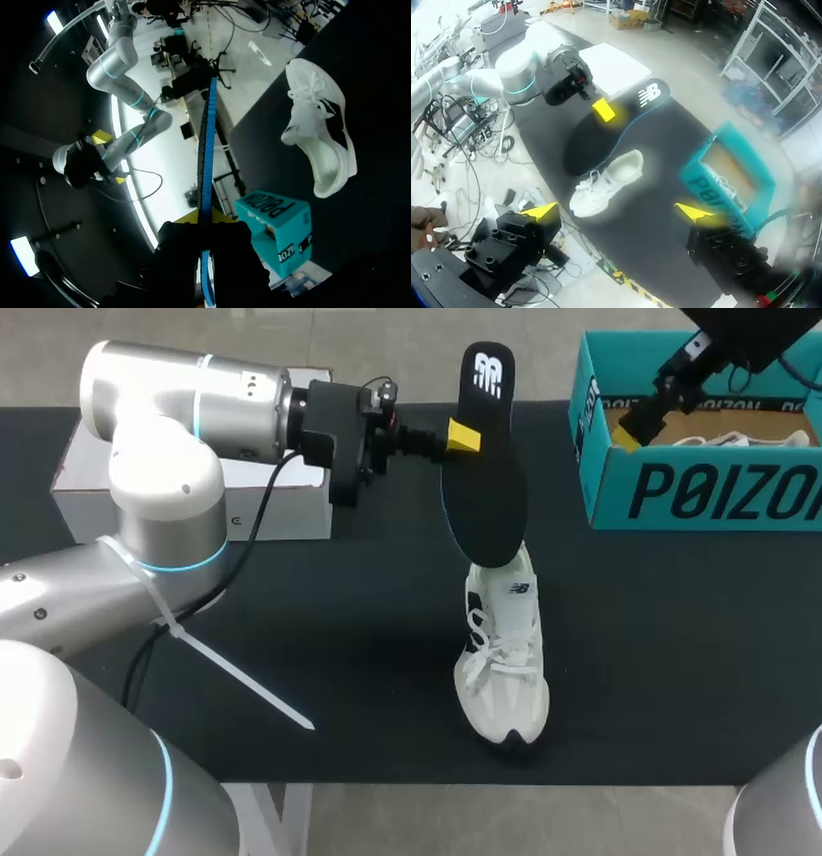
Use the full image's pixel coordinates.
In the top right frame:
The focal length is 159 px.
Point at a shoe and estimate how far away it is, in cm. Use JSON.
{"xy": [606, 185], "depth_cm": 41.4}
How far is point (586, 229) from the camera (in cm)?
47.9
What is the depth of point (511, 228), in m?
0.06
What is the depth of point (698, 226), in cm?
6.5
